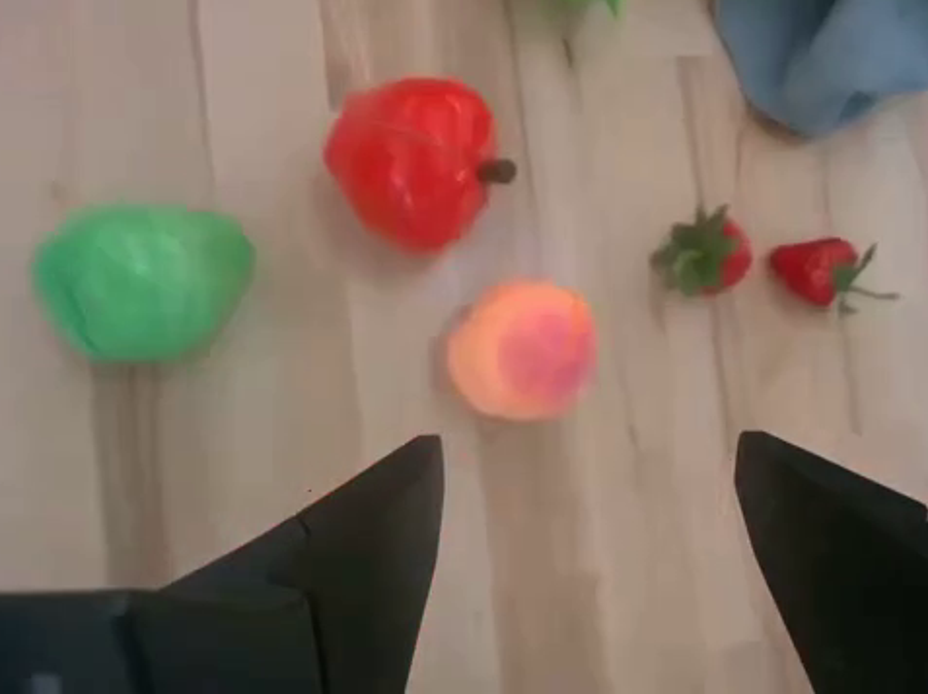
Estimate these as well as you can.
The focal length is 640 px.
Numbering them 1 and 2 from the right in this photo, which gets number 1, the bright green toy veg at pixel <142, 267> or the peach-coloured toy fruit at pixel <522, 341>?
the peach-coloured toy fruit
Which way should I push the peach-coloured toy fruit at pixel <522, 341> to get it farther from the bright green toy veg: left or right, from the camera's view?
right
